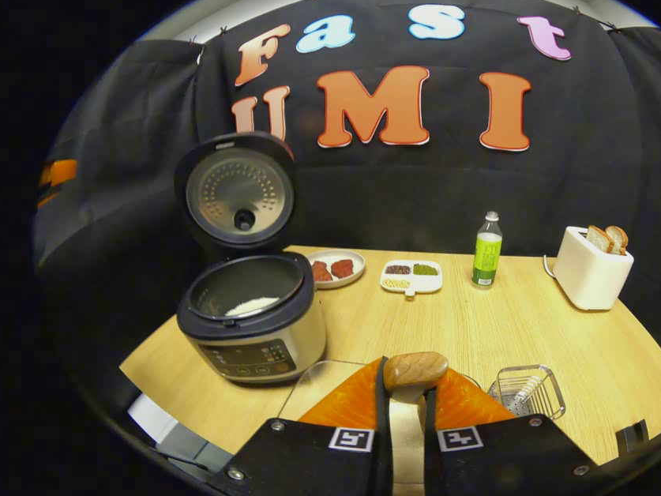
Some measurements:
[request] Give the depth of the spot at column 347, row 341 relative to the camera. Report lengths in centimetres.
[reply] Approximately 44.7 centimetres
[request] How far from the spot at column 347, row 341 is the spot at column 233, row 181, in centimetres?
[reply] Approximately 38.7 centimetres
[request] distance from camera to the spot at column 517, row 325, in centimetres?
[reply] Approximately 37.2 centimetres
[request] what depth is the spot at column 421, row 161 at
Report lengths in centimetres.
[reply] Approximately 69.4 centimetres
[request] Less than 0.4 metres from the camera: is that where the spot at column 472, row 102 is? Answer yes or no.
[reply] No
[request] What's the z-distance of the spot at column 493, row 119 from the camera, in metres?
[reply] Approximately 0.541 metres
